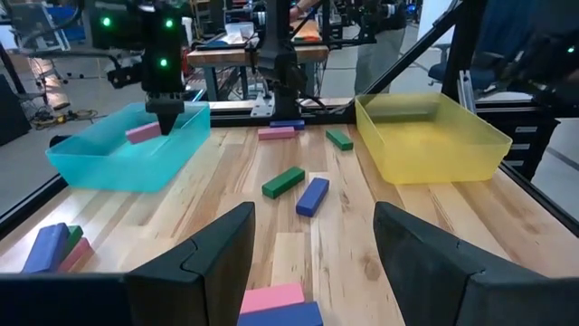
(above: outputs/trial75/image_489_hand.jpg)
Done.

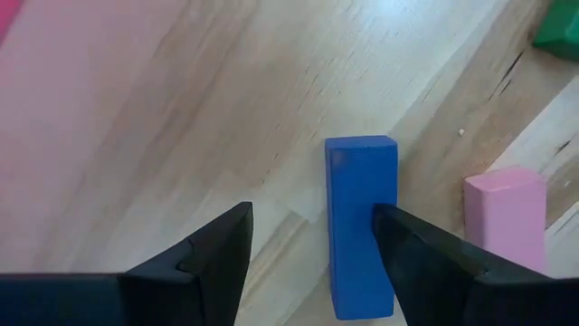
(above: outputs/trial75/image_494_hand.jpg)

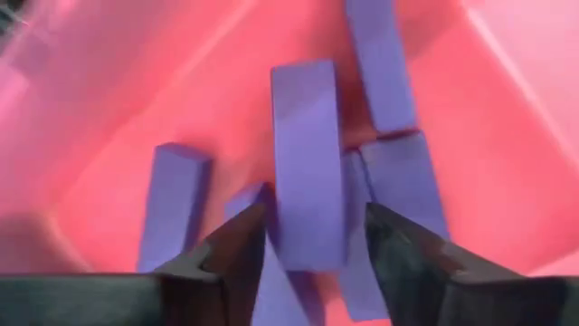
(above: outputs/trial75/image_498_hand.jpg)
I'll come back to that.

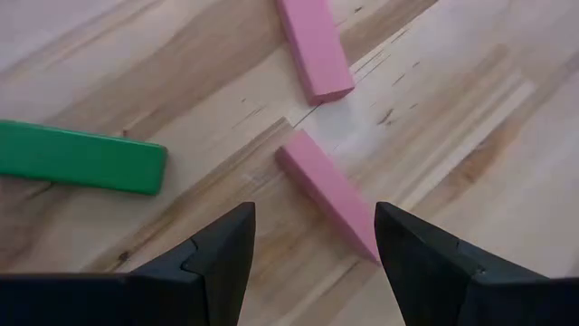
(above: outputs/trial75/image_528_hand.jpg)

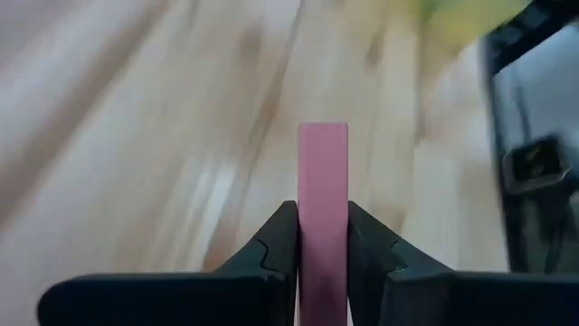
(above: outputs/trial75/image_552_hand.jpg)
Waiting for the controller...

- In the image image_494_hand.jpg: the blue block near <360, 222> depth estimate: 10.5cm
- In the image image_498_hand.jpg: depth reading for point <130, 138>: 15.3cm
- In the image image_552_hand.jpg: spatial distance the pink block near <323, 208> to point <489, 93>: 33.3cm
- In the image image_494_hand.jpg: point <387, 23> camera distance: 9.9cm
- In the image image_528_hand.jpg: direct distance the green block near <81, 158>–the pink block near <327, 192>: 11.7cm
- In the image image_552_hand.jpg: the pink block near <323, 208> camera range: 8.6cm
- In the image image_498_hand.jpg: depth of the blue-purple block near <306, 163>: 10.2cm
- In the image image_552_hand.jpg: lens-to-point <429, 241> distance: 21.4cm
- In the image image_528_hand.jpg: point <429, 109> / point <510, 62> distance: 7.6cm
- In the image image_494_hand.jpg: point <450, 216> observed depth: 12.1cm
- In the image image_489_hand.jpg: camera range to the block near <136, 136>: 51.9cm
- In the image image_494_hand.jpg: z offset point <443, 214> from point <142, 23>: 2.4cm
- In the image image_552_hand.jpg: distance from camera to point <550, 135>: 24.4cm
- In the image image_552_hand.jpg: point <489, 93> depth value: 32.5cm
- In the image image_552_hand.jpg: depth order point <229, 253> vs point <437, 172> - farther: point <437, 172>
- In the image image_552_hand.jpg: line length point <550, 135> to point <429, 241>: 14.5cm
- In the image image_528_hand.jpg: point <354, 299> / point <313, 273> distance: 2.8cm
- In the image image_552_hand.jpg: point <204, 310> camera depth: 3.6cm
